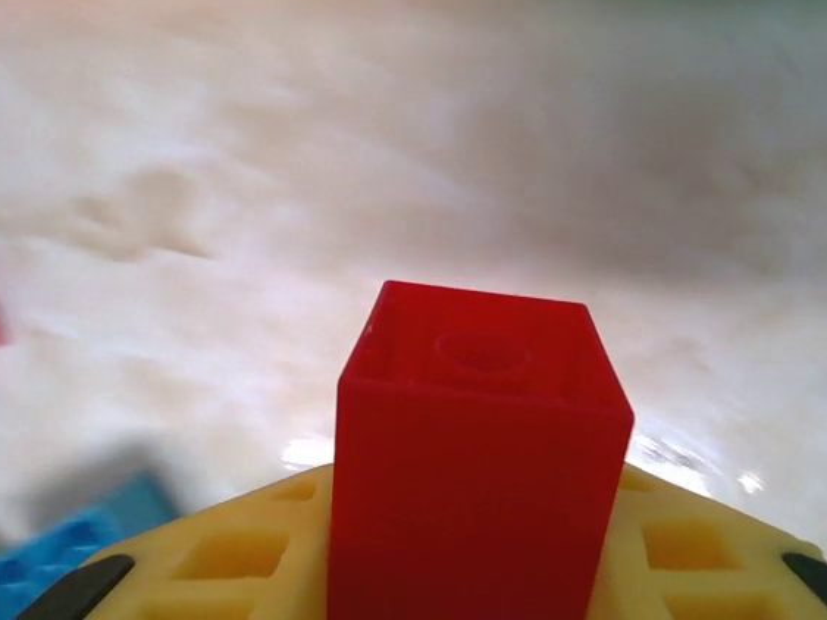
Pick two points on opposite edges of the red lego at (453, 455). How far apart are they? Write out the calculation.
Physical span ~ 3.0 cm
Edge pixels: (336, 449), (622, 465)
Span in pixels = sqrt((622 - 336)**2 + (465 - 449)**2) = 286 px
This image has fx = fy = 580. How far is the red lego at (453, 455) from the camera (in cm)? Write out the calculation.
Depth = focal length * physical span / span in pixels = 580 * 3.0 / 286 = 6.1 cm
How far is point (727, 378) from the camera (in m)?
0.141
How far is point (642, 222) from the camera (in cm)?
14.0
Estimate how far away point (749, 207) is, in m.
0.134
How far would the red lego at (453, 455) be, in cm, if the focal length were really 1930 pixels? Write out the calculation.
Depth = focal length * physical span / span in pixels = 1930 * 3.0 / 286 = 20.2 cm
